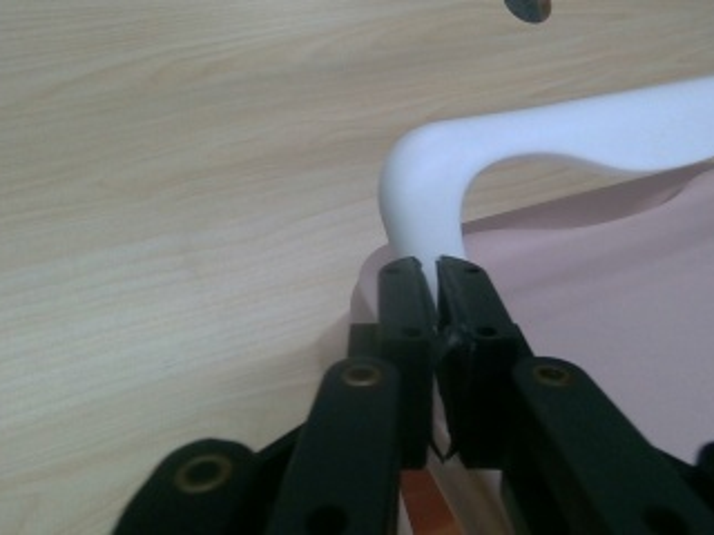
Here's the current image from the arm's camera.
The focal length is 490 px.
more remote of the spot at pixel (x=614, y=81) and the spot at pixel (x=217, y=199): The spot at pixel (x=614, y=81).
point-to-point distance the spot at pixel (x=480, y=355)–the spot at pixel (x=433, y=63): 14.0 inches.
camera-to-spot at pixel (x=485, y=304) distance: 3.5 inches.
